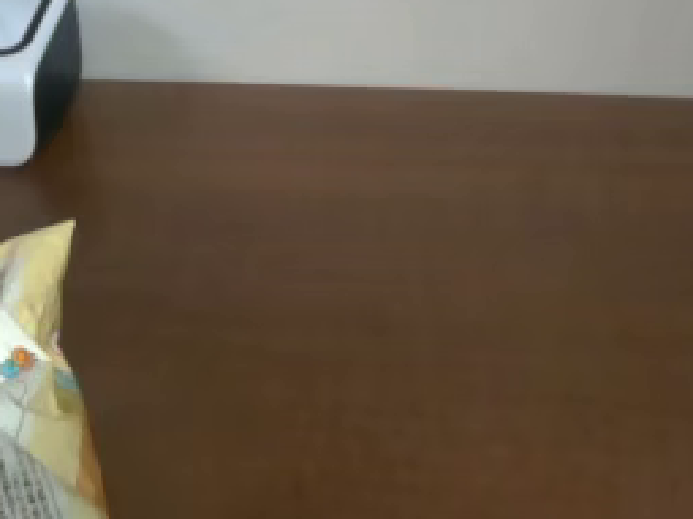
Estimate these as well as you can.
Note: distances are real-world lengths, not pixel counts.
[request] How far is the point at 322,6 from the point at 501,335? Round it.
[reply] 12 inches
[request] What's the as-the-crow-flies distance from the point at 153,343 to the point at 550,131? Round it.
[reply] 12 inches
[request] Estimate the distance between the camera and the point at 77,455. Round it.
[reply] 11 inches
